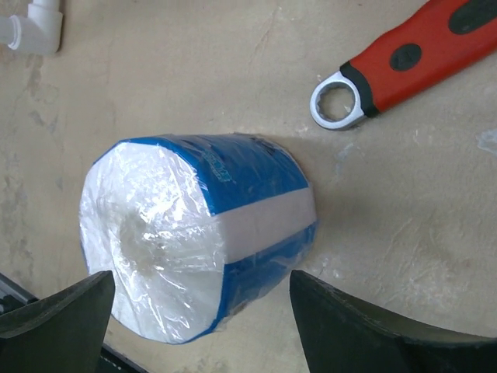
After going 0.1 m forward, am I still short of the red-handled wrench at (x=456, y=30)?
Nope

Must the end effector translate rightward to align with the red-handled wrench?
Yep

